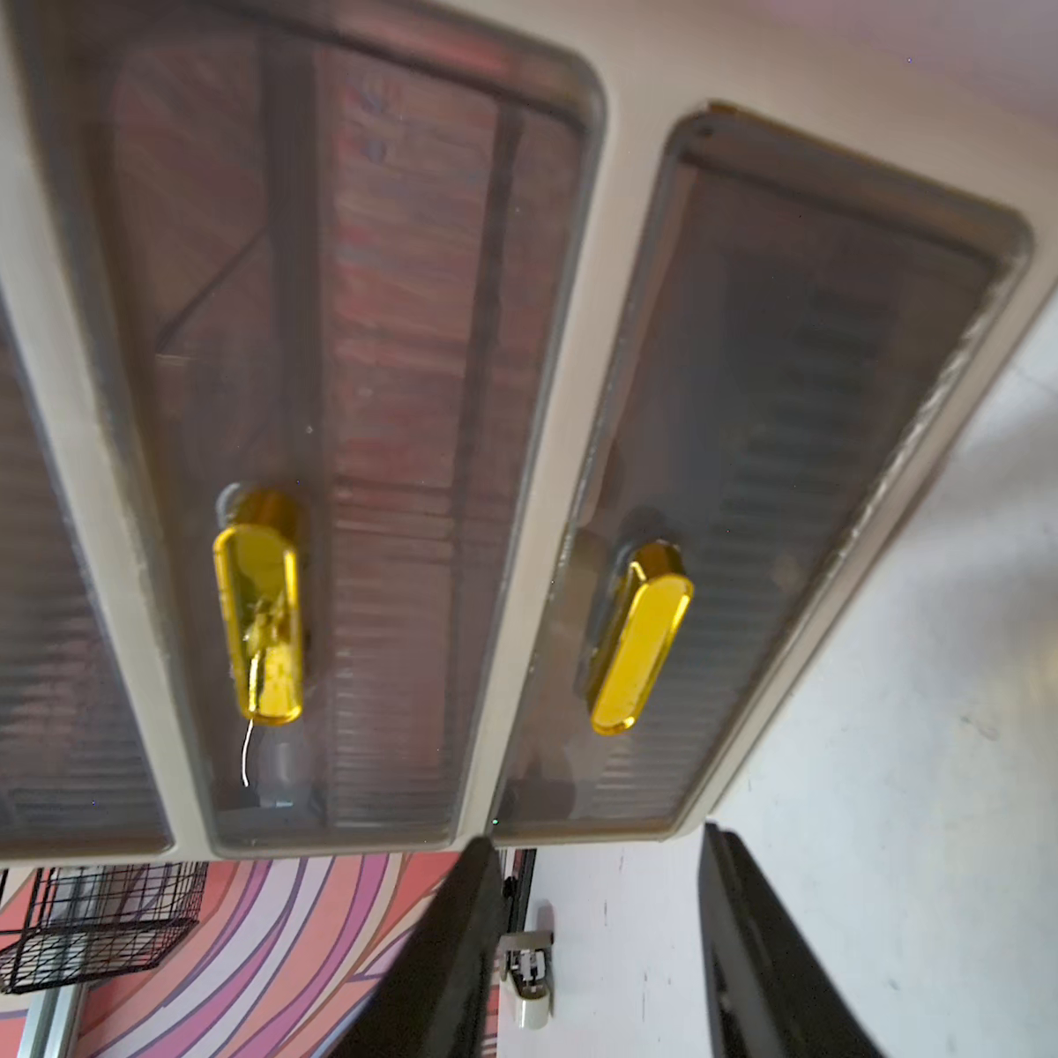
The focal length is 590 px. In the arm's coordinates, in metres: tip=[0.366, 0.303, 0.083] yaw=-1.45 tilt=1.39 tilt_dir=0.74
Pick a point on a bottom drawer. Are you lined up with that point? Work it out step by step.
Bottom drawer: at (797, 413)
Where the gripper would land, going straight down: (990, 866)
Error right in the image: about 0.023 m (measured in the arm's xy plane; from this camera angle, the point appears left of the landing spot)
Error up in the image: about 0.074 m
Image right, in the arm's axes = (cos(yaw), sin(yaw)) = (cos(-1.45), sin(-1.45)) = (0.121, -0.993)
Image up, in the arm's axes = (-sin(yaw), cos(yaw)) = (0.993, 0.121)
Move = error right * image right + error up * image up = 0.023 * (0.121, -0.993) + 0.074 * (0.993, 0.121) = (0.076, -0.014) m
Target = tip + move = (0.366, 0.303) + (0.076, -0.014) = (0.442, 0.289) m
Distance to move = sqrt(0.076^2 + (-0.014)^2) = 0.077 m
Lined up (within 0.02 m)? 0.077 >= 0.02, so no
